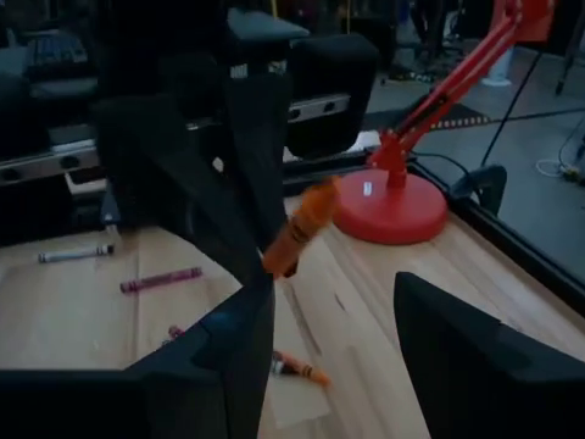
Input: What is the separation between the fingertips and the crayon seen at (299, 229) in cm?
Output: 2.1cm
